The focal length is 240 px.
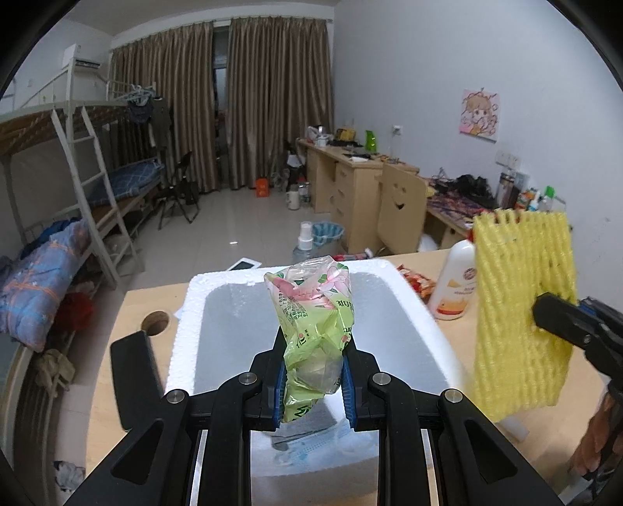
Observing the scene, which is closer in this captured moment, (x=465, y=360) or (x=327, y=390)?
(x=327, y=390)

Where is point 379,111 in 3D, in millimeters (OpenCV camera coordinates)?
(646, -1552, 1886)

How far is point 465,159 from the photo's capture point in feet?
3.74

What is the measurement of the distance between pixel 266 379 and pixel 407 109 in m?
2.13

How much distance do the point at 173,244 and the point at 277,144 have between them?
201.4 cm

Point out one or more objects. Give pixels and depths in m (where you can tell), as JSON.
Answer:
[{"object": "green plastic bag", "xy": [315, 323], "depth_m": 0.093}, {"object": "yellow foam net", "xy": [521, 307]}, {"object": "white box", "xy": [186, 311], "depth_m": 0.153}]

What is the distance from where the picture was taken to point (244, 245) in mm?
1990

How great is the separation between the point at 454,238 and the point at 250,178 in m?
3.06

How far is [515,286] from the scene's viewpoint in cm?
8.4

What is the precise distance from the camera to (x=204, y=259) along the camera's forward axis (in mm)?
1807

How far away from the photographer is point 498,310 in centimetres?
8.7

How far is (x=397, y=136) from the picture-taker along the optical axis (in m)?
1.75

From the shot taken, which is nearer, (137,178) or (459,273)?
(459,273)

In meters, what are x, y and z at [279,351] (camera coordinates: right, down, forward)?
(-0.013, 0.032, 0.091)

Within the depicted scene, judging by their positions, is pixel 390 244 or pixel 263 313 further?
pixel 390 244

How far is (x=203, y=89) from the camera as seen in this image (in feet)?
7.51

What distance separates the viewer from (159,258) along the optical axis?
5.878 feet

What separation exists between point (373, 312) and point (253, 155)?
335.7 cm
